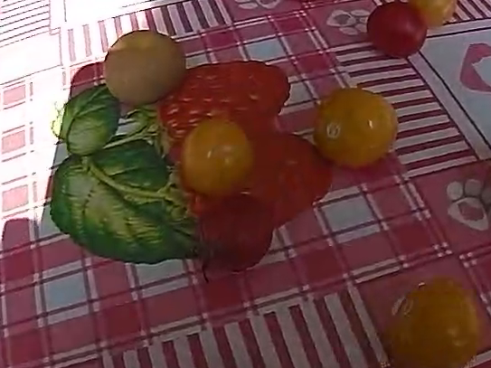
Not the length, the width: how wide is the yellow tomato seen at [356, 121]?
roughly 0.023 m
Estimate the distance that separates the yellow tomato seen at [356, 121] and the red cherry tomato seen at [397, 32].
roughly 0.054 m
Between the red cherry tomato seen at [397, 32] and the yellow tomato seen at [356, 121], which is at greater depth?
the red cherry tomato
